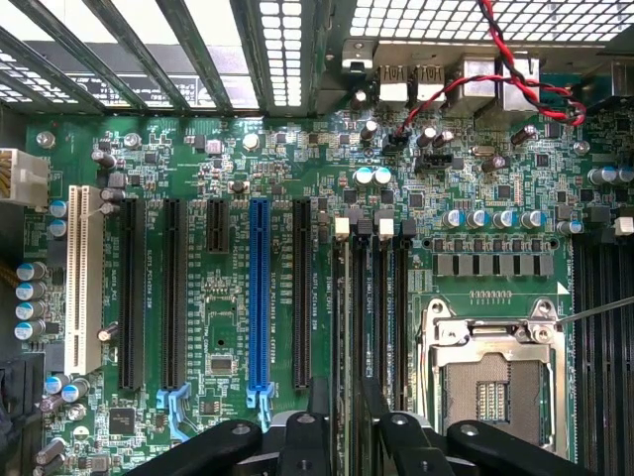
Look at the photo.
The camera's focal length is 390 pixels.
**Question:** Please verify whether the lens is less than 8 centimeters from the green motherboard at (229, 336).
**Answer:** Nope

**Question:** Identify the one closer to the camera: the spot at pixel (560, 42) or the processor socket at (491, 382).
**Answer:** spot at pixel (560, 42)

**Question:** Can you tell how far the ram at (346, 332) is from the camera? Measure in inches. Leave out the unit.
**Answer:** 7.5

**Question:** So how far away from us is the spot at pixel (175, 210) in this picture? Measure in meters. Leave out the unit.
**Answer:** 0.188

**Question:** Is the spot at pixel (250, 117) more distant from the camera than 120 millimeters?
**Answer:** Yep

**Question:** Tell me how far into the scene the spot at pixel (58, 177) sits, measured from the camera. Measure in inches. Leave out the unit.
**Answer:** 7.5

